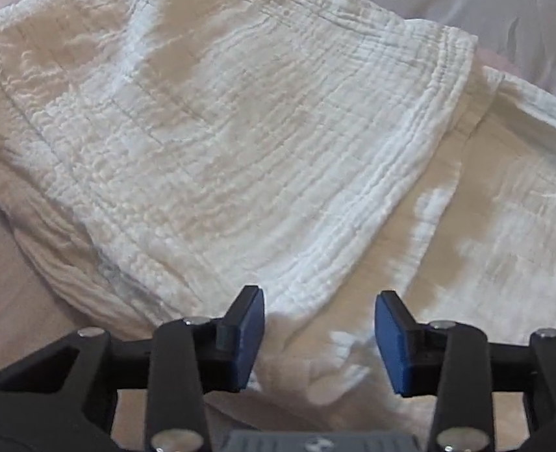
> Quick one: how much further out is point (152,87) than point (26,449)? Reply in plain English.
191 mm farther.
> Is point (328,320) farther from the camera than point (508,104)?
no
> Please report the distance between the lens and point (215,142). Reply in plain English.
Roughly 231 mm from the viewpoint.
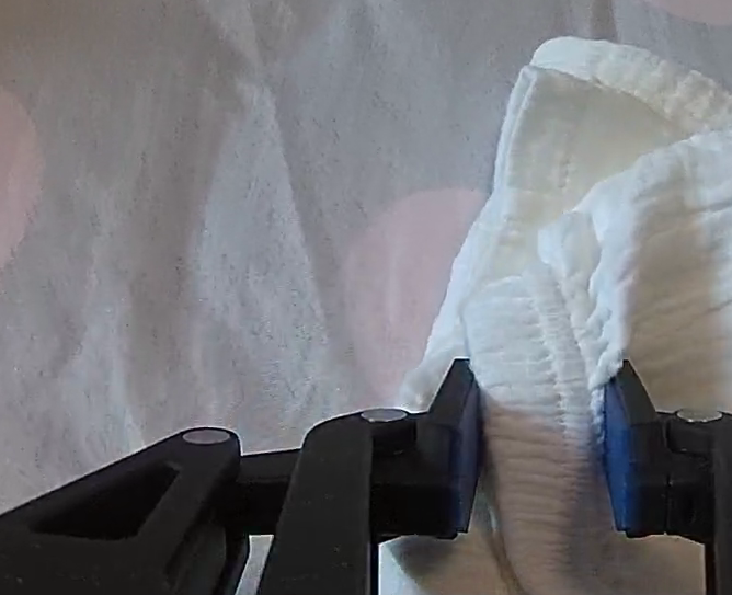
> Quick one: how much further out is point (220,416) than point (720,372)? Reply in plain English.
28 mm farther.
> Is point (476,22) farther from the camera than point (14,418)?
yes
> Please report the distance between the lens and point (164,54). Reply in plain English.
Roughly 221 mm from the viewpoint.
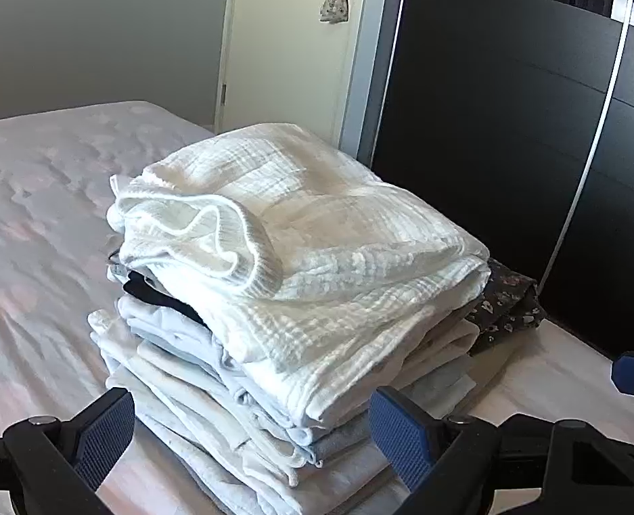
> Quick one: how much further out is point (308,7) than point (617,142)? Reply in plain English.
643 mm farther.
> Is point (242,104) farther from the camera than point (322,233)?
yes
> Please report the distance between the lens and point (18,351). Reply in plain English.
Roughly 476 mm from the viewpoint.
